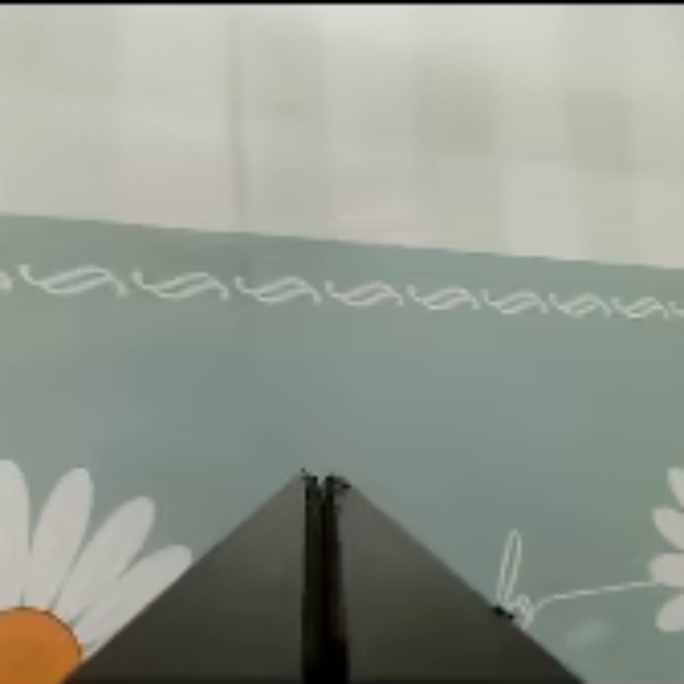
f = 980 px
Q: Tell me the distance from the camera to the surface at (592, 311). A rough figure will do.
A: 40cm.
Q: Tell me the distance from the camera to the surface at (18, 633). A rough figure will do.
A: 27cm.
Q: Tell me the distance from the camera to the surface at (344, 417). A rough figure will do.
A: 34cm.
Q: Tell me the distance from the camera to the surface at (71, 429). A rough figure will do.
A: 29cm.
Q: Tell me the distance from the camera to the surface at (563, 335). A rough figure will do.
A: 39cm.
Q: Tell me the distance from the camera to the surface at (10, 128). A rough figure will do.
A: 29cm.
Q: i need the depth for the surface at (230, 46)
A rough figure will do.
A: 33cm.
